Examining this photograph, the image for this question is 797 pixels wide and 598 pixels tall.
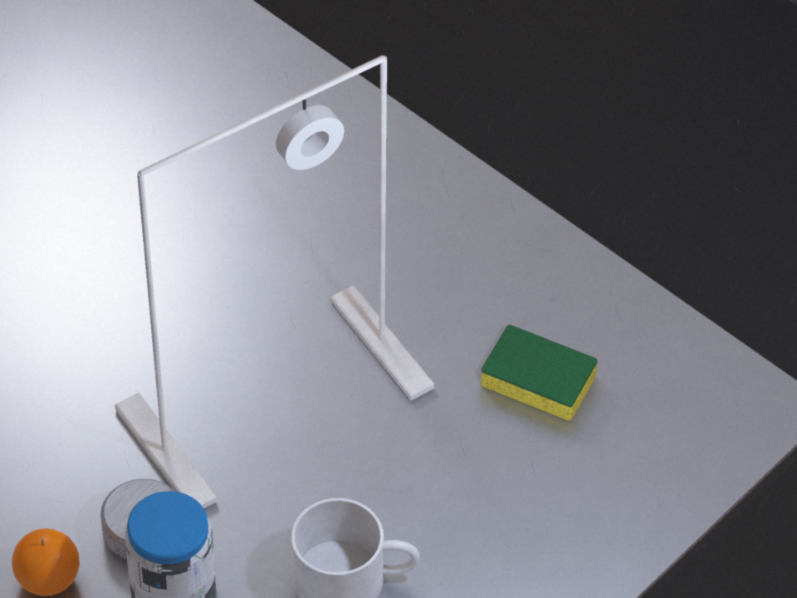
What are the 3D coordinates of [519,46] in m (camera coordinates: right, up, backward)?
(0.178, 0.373, -4.520)

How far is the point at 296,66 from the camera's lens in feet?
11.672

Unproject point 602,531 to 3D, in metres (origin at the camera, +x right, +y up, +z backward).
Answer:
(0.210, -0.239, -3.161)

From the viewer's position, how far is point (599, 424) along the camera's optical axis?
3244 mm

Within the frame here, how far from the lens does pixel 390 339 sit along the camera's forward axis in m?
3.297

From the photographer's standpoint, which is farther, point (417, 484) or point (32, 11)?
point (32, 11)

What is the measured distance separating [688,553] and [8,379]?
2.449ft

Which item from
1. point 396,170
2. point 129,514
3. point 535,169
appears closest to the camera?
point 129,514

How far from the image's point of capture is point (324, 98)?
3.527m

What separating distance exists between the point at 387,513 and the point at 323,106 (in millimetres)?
471

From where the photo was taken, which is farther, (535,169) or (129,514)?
(535,169)

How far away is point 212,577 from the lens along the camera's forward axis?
306.4cm

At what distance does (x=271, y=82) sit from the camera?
354.1 cm

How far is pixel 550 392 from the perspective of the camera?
3.232m

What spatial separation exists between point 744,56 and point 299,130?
1.713 metres

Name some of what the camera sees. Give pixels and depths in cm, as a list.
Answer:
- sponge (539, 372): 324.8 cm
- mug (343, 551): 313.8 cm

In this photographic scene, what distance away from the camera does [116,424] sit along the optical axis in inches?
127.53

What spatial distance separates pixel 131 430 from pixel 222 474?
0.362ft
